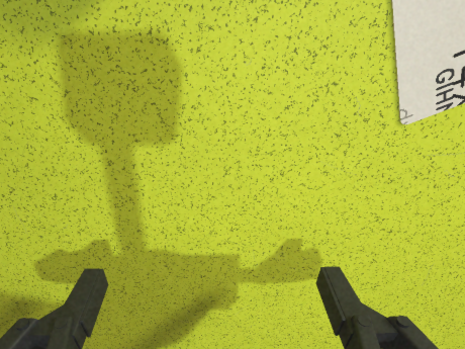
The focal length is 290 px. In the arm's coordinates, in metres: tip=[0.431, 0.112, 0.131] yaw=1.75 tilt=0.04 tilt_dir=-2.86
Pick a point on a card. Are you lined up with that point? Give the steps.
Card: at (441, 19)
Where the gripper would land: (211, 232)
Offset right in the picture ~ 0.088 m
Offset up in the picture ~ 0.102 m
Picture right, in the arm's axes = (cos(yaw), sin(yaw)) = (cos(1.75), sin(1.75)) = (-0.178, 0.984)
Picture up, in the arm's axes = (-sin(yaw), cos(yaw)) = (-0.984, -0.178)
Move = offset right * picture right + offset up * picture up = 0.088 * (-0.178, 0.984) + 0.102 * (-0.984, -0.178) = (-0.116, 0.068) m
Goal = tip + move = (0.431, 0.112) + (-0.116, 0.068) = (0.315, 0.180) m
Length of the move = sqrt((-0.116)**2 + 0.068**2) = 0.134 m
Lined up (within 0.02 m)? 0.134 >= 0.02, so no
